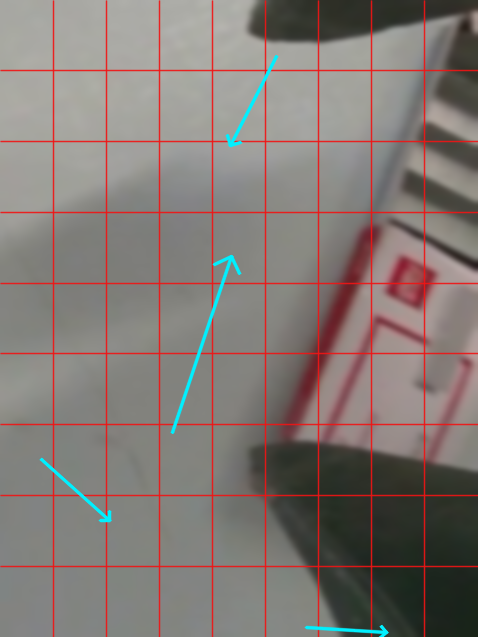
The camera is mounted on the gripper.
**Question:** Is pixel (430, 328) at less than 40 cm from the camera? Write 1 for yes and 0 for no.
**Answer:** 1

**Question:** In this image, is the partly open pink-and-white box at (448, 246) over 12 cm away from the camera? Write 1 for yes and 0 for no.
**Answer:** 1

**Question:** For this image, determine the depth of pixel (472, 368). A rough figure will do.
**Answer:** 22 cm

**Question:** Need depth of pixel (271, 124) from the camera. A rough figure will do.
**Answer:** 21 cm

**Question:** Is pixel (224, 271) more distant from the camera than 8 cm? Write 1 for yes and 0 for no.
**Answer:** 1

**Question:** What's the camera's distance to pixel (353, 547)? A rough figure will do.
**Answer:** 11 cm

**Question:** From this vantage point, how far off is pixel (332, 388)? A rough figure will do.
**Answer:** 21 cm

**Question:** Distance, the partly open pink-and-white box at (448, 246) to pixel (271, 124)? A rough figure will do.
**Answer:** 5 cm

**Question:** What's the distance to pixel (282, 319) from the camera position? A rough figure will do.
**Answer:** 21 cm

